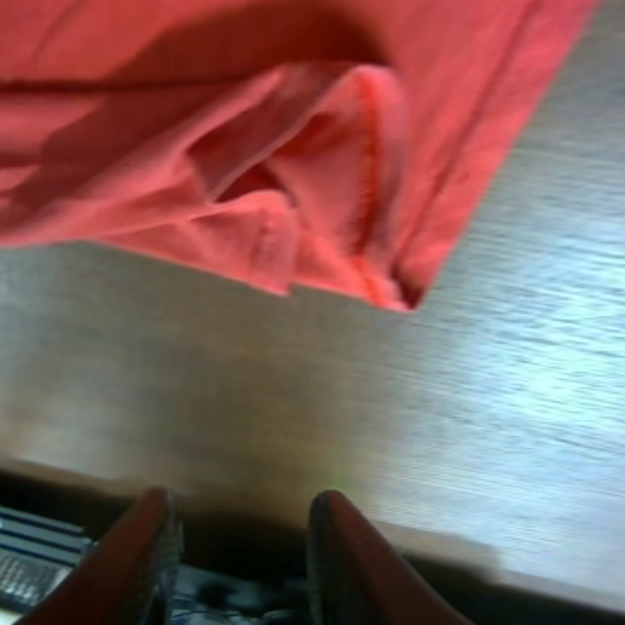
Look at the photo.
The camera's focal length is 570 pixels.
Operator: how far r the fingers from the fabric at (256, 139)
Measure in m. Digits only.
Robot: 0.114
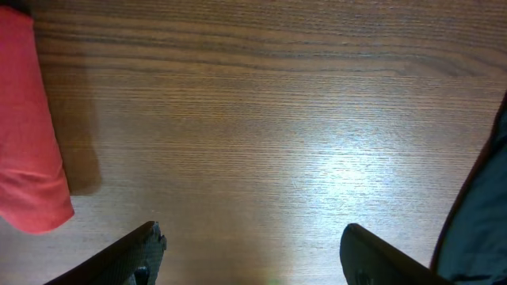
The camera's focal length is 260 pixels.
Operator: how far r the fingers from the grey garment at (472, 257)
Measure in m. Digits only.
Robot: 0.334
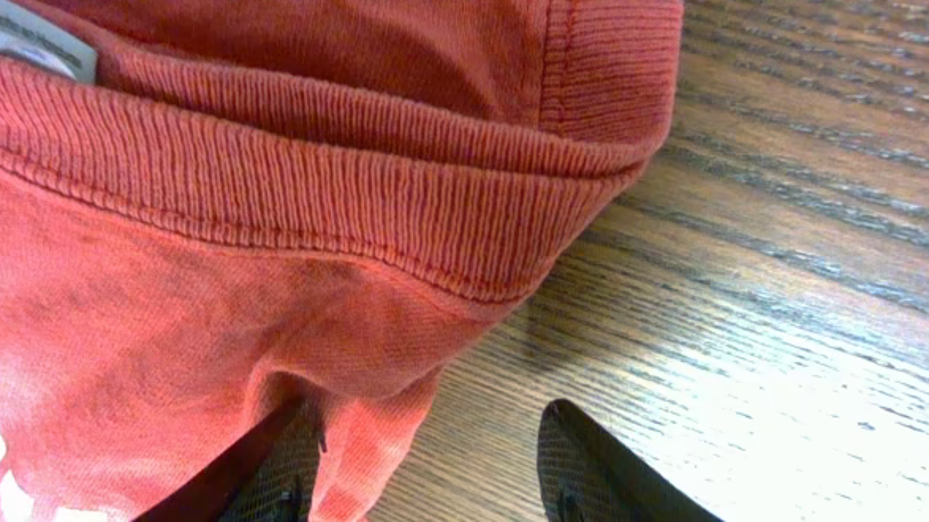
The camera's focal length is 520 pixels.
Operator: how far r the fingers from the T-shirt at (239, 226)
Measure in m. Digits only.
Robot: 0.050
